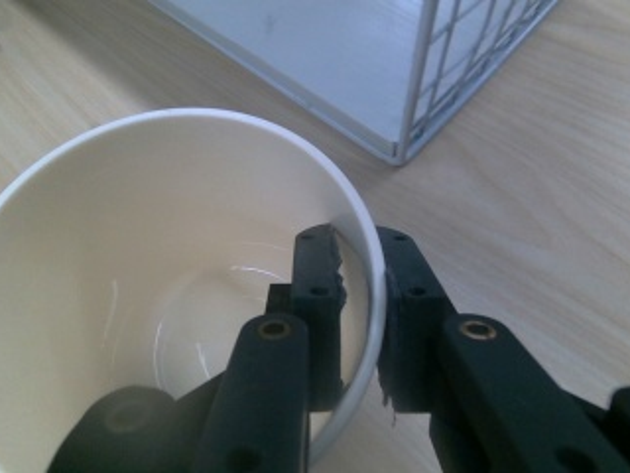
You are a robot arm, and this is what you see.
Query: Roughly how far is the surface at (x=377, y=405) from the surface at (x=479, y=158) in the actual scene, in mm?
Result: Best guess: 118 millimeters.
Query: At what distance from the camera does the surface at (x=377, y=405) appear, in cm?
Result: Around 15.5 centimeters.
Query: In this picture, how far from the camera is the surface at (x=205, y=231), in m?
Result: It's roughly 0.164 meters from the lens.
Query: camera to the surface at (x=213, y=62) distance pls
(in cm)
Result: 23.5 centimeters from the camera.
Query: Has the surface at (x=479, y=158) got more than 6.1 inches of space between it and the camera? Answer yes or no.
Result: yes
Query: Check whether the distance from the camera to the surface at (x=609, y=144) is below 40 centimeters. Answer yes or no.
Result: yes
